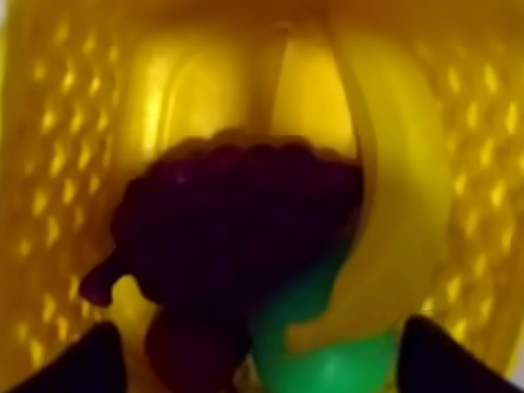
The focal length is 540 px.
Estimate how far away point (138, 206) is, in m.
0.202
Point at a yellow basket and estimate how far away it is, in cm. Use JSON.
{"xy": [91, 6], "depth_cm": 15.8}
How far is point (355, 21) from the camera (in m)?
0.205
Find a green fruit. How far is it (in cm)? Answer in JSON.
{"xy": [327, 381], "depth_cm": 20.3}
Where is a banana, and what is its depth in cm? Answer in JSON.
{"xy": [381, 290], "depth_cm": 20.6}
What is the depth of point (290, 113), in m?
0.228
